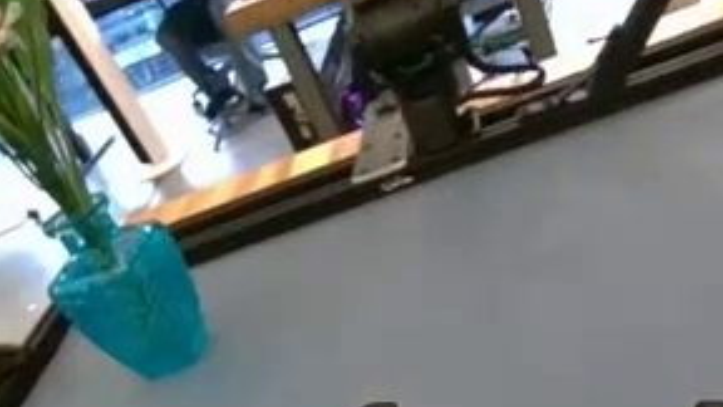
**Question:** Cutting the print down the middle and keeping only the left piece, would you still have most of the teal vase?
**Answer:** Yes

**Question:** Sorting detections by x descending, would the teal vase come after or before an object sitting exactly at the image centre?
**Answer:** After

